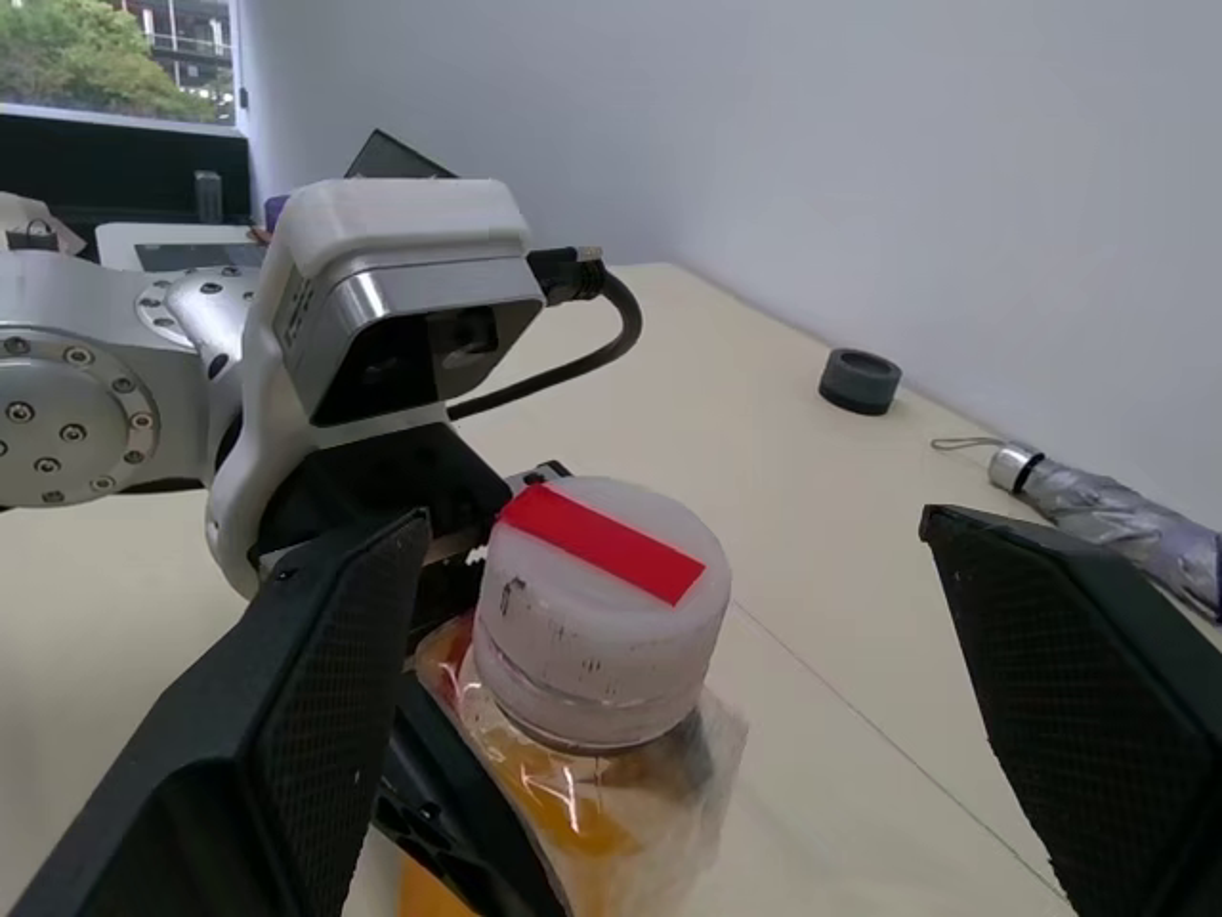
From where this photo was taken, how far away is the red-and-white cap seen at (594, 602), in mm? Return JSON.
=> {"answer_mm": 105}
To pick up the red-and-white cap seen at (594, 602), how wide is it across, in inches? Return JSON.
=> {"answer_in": 1.4}
